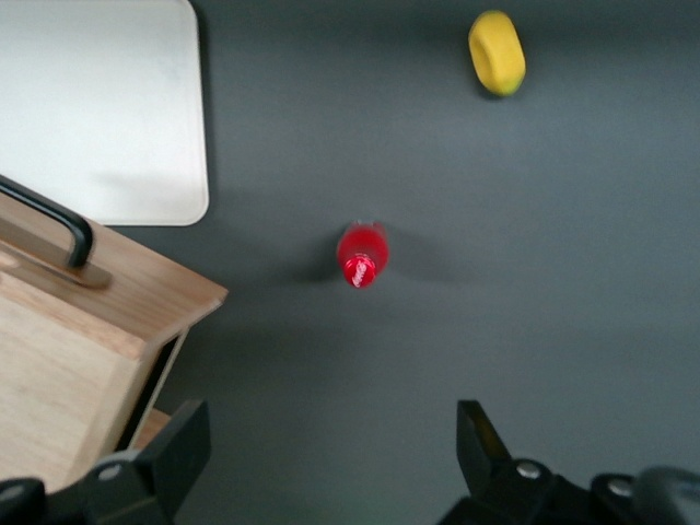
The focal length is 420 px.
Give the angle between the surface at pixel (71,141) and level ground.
About 0 degrees
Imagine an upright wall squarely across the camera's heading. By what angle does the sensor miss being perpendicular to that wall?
About 11 degrees
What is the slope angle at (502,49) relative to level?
About 7 degrees
